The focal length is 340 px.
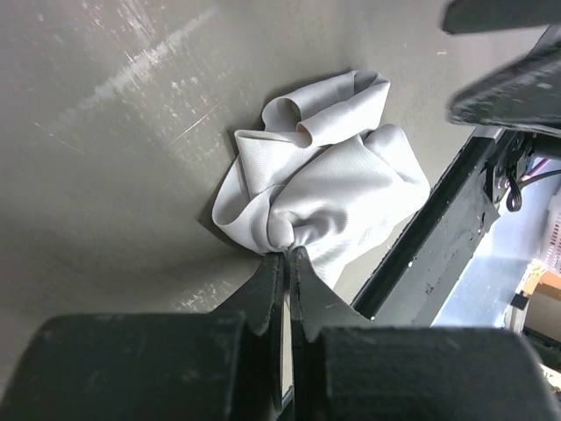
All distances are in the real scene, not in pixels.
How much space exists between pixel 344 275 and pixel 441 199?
5.45 inches

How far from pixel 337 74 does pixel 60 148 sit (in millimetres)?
108

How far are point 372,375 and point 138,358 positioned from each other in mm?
22

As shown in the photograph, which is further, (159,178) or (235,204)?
(235,204)

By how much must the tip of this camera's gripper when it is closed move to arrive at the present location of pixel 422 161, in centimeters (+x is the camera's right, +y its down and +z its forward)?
(9.2, -5.2, 8.0)

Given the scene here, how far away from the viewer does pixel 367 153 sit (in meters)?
0.145

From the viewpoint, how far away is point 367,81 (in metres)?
0.149

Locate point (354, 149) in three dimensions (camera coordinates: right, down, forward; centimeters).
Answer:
(2.9, -2.6, 14.2)

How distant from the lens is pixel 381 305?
0.838 feet

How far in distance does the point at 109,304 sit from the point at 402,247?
223 millimetres

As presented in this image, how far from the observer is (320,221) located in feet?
0.448

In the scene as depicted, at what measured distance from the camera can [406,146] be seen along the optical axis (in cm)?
16.5

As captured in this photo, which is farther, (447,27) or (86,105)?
(447,27)

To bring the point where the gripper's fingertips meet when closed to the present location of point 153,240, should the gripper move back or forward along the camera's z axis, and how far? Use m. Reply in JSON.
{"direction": "back", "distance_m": 0.038}

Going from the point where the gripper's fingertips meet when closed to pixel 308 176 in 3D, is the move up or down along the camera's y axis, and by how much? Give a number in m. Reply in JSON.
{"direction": "up", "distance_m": 0.033}

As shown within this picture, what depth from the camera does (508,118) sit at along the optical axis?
0.367 ft

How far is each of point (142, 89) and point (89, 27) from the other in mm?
18

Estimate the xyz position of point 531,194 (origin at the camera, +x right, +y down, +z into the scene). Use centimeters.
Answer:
(37.0, -2.5, 50.8)

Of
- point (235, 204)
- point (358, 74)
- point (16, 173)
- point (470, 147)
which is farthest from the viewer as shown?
point (470, 147)

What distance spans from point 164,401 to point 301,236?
0.108 meters

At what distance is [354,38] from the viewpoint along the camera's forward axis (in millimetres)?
146

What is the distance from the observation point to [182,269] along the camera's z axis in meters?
0.123

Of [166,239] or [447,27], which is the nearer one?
[166,239]

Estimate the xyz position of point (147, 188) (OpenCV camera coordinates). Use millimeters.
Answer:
(-42, -7, 104)

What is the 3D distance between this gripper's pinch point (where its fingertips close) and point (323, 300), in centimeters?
6.2

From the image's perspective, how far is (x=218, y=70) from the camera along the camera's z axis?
10.8 centimetres

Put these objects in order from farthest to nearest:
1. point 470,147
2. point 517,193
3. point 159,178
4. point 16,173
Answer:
point 517,193 > point 470,147 > point 159,178 > point 16,173
